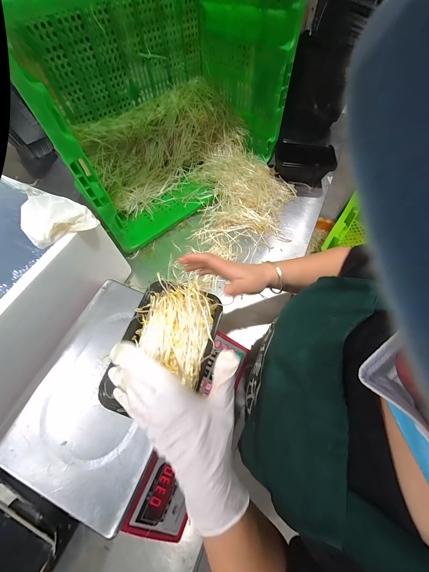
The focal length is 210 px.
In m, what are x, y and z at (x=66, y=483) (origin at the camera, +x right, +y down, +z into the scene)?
(-0.196, 0.260, 0.274)

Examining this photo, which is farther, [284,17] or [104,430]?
[284,17]

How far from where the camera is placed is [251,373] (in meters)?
0.320

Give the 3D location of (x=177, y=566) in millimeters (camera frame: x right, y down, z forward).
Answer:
(-56, 430, 319)

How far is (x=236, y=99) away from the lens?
66.1 centimetres

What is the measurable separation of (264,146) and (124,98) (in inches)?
17.11

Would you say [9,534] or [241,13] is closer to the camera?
[9,534]

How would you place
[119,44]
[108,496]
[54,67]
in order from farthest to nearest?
[119,44]
[54,67]
[108,496]

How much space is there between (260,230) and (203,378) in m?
0.415

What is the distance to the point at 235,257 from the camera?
54.8 cm

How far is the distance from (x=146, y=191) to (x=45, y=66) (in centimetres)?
30.4

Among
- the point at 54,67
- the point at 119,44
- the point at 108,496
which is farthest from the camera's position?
the point at 119,44

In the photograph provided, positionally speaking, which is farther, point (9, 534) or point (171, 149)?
point (171, 149)

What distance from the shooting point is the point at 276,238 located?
1.902 feet

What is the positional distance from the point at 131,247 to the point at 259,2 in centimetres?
63.8

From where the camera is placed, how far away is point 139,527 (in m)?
0.286

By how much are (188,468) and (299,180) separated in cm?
76.2

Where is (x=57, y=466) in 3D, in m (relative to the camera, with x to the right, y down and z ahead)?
(-0.212, 0.243, 0.280)

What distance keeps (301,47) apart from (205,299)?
0.711m

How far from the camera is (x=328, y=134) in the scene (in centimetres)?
82.1

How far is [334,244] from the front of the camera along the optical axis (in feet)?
2.295

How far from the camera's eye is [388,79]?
2.044 ft

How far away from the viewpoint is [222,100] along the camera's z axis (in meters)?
0.634
